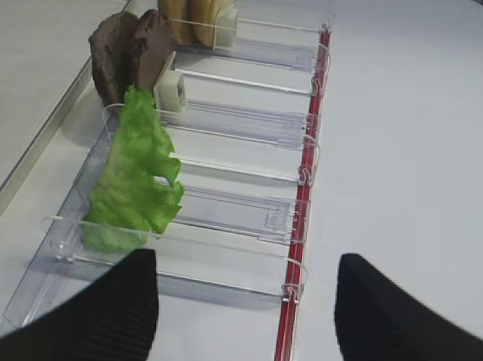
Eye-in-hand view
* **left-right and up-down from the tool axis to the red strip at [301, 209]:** right by 4.1 centimetres, down by 7.6 centimetres
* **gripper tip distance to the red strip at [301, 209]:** 22.5 centimetres
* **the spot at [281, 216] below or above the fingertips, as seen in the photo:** above
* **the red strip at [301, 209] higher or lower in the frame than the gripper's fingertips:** higher
